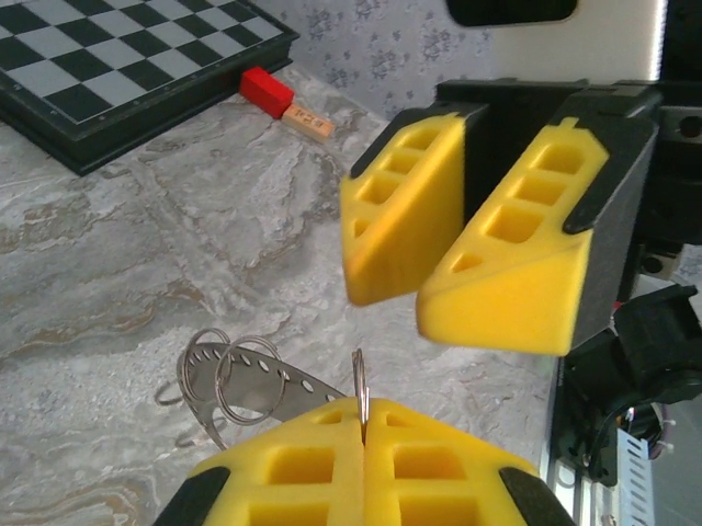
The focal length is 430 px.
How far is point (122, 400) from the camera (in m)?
0.30
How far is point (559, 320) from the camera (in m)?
0.10
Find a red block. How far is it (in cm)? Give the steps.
Location: (259, 88)
Endpoints: (243, 75), (288, 108)
Size in the image = √((288 − 243)² + (108 − 75)²) = 56 px
True size ≈ 6.6 cm
Distance from the camera = focal length × true size ÷ size in the image = 430 × 6.6 ÷ 56 = 50.7 cm
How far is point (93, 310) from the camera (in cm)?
33.0
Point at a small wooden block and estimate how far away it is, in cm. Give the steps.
Location: (298, 117)
Endpoints: (285, 111), (329, 134)
Size in the image = √((329 − 285)² + (134 − 111)²) = 50 px
True size ≈ 6.1 cm
Distance from the camera = focal length × true size ÷ size in the image = 430 × 6.1 ÷ 50 = 52.5 cm
